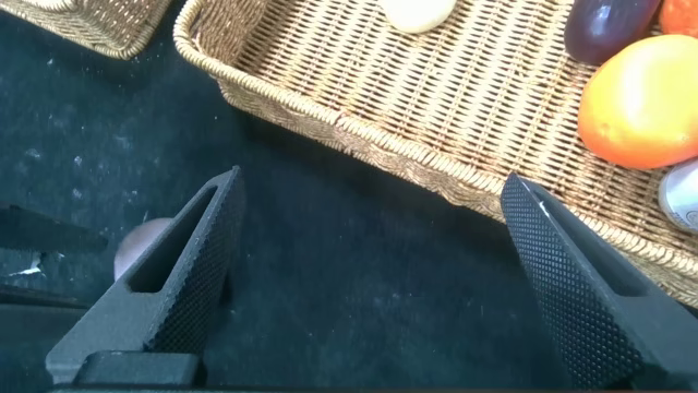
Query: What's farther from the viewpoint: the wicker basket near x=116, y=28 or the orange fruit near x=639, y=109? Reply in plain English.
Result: Of the wicker basket near x=116, y=28 and the orange fruit near x=639, y=109, the one farther from the camera is the wicker basket.
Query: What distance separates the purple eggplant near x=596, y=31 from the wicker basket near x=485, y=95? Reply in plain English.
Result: The real-world distance between the purple eggplant near x=596, y=31 and the wicker basket near x=485, y=95 is approximately 7.2 cm.
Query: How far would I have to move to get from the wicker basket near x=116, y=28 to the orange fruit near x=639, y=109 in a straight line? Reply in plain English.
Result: The distance separating the wicker basket near x=116, y=28 and the orange fruit near x=639, y=109 is roughly 37.8 cm.
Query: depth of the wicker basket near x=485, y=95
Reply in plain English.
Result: Along the camera's viewing axis, the wicker basket near x=485, y=95 is 25.9 cm out.
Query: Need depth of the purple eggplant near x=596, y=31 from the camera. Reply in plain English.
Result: The purple eggplant near x=596, y=31 appears at a camera distance of 21.5 cm.
